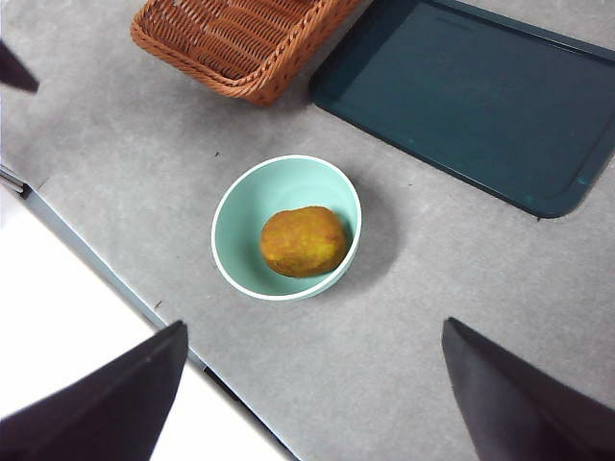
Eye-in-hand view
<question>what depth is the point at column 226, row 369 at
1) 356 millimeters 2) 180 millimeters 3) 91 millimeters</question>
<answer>1</answer>
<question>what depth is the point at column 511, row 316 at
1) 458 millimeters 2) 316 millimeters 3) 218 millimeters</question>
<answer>2</answer>
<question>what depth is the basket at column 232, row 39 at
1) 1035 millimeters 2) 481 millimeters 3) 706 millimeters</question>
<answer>2</answer>
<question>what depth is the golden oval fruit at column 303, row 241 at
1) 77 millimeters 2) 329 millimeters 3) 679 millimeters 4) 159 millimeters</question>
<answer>2</answer>
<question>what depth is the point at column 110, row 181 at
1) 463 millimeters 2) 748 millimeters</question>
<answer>1</answer>
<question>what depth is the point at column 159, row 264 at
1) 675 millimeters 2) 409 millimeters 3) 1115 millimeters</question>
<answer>2</answer>
